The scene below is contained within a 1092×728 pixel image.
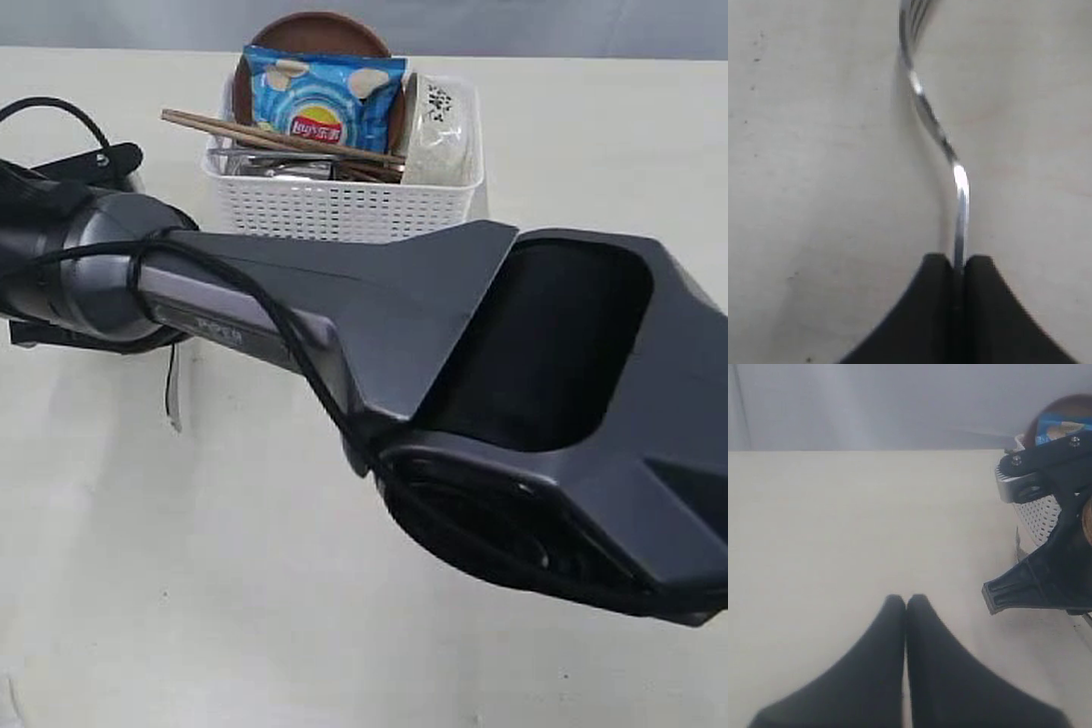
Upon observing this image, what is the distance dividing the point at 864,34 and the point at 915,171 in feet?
0.130

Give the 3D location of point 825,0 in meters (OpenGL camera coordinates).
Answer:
(-0.023, 0.049, -0.144)

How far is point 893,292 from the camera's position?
0.452 ft

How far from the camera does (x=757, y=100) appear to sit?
0.139 metres

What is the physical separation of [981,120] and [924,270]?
0.055 metres

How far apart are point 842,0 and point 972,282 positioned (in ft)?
0.284

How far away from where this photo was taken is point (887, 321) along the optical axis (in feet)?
0.287

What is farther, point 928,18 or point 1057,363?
point 928,18

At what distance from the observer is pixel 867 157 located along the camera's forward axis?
0.141m

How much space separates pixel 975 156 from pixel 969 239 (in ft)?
0.074

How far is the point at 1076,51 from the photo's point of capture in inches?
5.97

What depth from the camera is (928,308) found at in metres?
0.091

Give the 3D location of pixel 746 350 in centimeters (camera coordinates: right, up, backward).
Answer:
(-3.9, -4.0, -13.2)

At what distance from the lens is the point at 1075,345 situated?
142mm

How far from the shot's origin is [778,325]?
133mm

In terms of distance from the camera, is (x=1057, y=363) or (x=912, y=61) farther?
(x=912, y=61)

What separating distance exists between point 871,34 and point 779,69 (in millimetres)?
26

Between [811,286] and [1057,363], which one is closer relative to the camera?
[1057,363]

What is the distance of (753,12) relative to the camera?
0.141 meters

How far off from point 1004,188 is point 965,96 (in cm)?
2.8

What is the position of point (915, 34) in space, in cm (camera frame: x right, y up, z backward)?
(0.1, 4.1, -14.6)
